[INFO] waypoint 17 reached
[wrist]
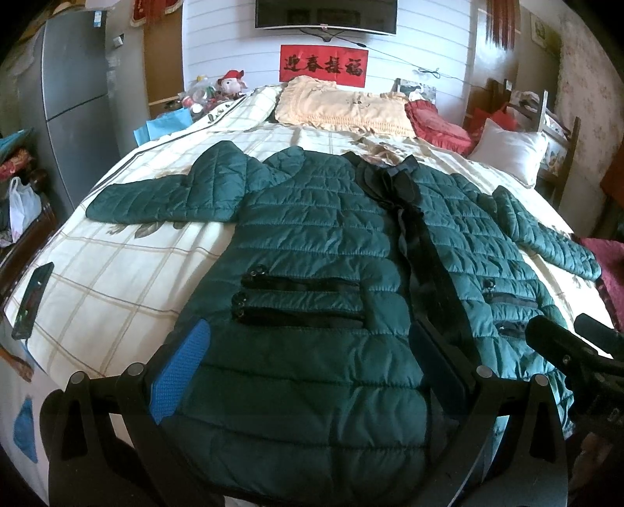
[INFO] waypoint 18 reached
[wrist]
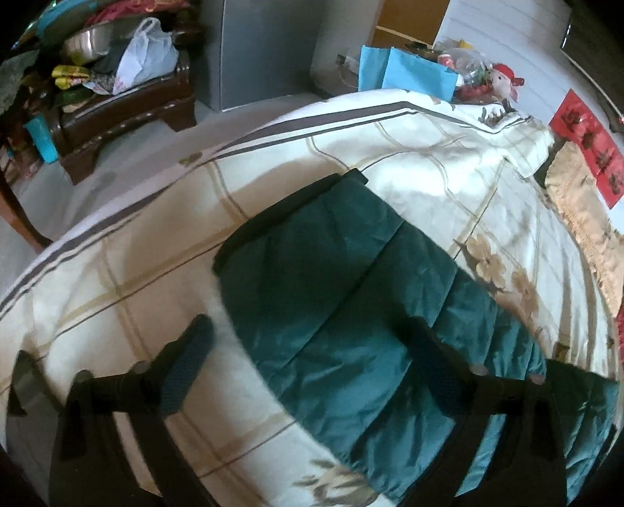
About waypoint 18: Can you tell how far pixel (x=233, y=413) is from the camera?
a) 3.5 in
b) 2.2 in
a)
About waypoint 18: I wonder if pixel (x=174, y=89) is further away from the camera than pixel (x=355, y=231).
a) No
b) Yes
b)
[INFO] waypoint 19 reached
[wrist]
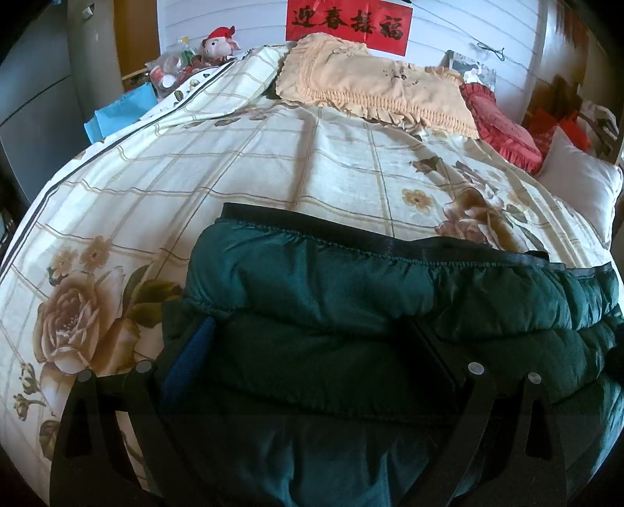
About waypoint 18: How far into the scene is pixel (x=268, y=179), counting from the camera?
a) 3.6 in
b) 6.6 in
b)
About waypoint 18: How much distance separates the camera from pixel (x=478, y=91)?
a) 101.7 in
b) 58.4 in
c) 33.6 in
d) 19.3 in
d)
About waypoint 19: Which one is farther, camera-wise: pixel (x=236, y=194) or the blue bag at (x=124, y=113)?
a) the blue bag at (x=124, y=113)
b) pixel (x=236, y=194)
a)
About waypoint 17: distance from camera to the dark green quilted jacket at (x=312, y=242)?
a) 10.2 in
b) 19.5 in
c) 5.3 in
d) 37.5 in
a)
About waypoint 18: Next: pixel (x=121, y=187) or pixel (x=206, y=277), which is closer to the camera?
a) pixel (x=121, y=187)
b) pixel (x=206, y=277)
b)
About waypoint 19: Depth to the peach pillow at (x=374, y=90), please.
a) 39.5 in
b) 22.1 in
b)
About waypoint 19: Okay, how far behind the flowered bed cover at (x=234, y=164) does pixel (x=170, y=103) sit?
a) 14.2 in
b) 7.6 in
b)
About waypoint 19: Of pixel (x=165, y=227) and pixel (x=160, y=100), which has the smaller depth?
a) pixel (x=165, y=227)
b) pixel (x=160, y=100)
a)
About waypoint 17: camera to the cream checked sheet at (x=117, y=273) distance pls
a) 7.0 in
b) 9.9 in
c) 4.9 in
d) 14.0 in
b)
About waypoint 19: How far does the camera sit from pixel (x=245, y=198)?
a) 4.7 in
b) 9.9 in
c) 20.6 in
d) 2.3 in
b)
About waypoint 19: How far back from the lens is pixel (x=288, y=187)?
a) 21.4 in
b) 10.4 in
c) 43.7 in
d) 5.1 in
b)
